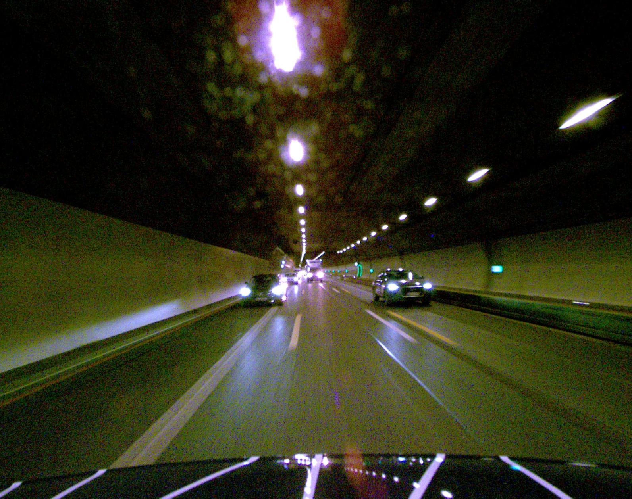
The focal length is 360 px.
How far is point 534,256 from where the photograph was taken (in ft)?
56.1

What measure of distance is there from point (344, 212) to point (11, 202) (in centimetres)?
1783

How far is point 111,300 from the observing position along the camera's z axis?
9.16 metres

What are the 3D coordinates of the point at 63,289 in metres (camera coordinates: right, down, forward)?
(-5.24, 0.84, 7.51)

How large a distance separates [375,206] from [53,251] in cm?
1601

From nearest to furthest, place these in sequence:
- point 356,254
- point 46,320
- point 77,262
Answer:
point 46,320 → point 77,262 → point 356,254

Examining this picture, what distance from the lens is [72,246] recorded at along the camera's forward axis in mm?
7899

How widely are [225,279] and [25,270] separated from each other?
604 inches

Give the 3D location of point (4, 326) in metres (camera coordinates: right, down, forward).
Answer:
(-5.10, 1.27, 5.90)

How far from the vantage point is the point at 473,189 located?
15373 millimetres

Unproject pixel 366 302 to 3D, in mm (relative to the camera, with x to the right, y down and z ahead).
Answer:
(2558, 2682, 18039)

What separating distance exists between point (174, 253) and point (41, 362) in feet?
24.9

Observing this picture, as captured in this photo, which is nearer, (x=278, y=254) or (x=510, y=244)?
(x=510, y=244)

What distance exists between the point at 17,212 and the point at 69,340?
264 centimetres

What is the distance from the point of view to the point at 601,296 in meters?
12.9

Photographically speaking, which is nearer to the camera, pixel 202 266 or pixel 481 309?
pixel 481 309

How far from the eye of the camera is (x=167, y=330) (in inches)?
411

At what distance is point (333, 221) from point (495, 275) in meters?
11.5

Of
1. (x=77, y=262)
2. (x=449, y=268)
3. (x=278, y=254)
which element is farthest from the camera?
(x=278, y=254)

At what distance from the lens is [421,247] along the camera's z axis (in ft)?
109

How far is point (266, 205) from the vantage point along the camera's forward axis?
750 inches

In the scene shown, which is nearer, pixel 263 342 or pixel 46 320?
pixel 46 320

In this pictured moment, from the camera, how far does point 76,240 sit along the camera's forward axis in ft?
26.1
